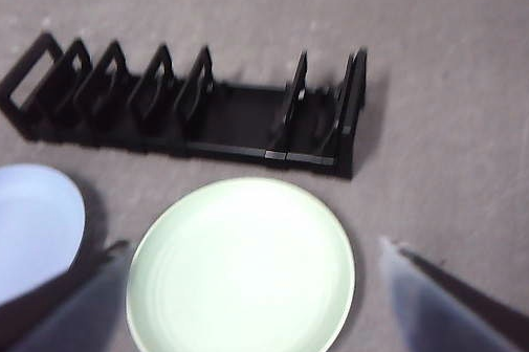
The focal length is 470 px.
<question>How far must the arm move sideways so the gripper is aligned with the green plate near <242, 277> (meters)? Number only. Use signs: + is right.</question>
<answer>-0.021</answer>
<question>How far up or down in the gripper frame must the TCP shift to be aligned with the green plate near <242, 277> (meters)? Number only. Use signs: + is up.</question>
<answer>-0.184</answer>
